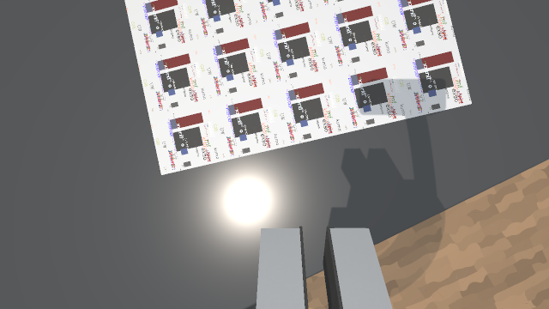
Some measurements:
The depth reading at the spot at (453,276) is 107.0 cm.
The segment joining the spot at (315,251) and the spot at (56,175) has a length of 26.9 cm.
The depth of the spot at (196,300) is 31.6 cm.
